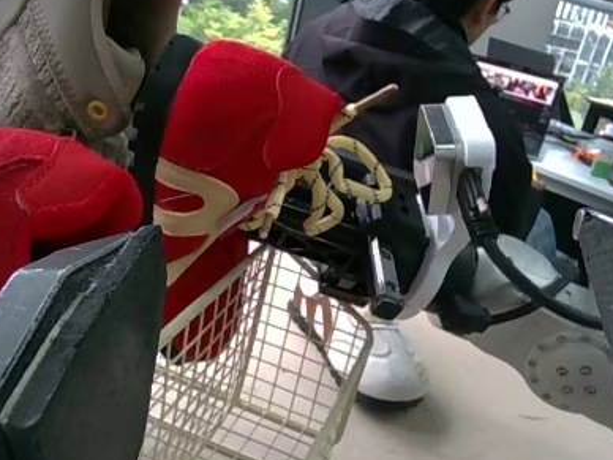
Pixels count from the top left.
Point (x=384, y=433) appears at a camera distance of 427mm.
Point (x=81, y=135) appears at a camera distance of 224mm.
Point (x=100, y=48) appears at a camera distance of 222mm.
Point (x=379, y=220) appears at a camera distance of 279mm.
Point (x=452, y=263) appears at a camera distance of 319mm.
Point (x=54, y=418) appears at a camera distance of 62mm.
